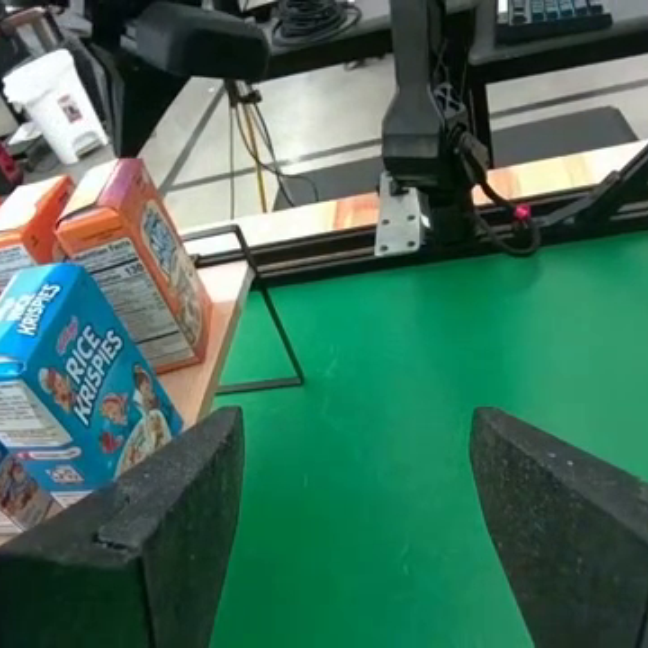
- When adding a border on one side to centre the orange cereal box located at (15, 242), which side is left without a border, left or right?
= right
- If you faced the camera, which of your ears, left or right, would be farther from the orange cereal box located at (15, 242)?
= left
